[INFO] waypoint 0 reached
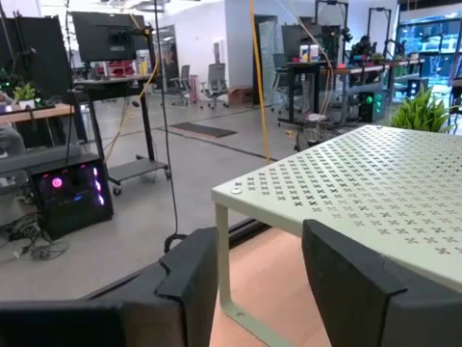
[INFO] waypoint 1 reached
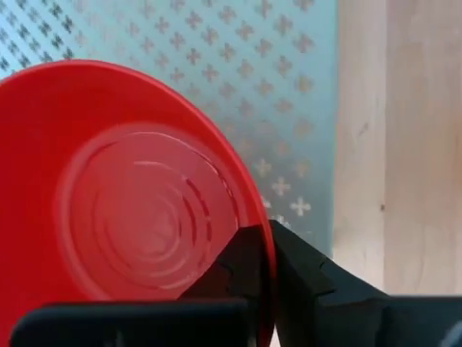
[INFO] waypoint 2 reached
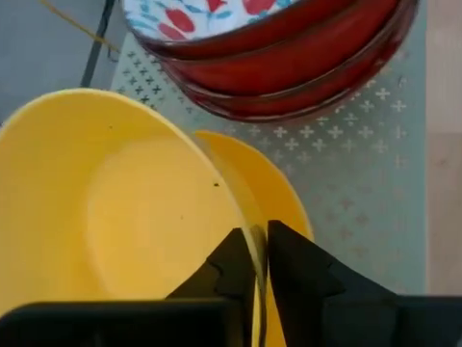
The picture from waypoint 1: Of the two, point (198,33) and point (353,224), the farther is point (353,224).
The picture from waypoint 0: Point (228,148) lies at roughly 3.3 m from the camera.
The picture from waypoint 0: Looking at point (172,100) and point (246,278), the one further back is point (172,100).
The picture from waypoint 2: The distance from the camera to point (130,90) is 0.2 m.
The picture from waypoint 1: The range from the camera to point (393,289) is 0.2 m.
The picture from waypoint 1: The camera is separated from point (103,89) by 0.1 m.
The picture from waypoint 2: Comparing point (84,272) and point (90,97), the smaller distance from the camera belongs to point (90,97).
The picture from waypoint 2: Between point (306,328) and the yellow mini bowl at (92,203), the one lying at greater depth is the yellow mini bowl at (92,203).
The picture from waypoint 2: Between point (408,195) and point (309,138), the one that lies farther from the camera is point (309,138).
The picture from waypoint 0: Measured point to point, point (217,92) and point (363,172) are 4.9 m apart.
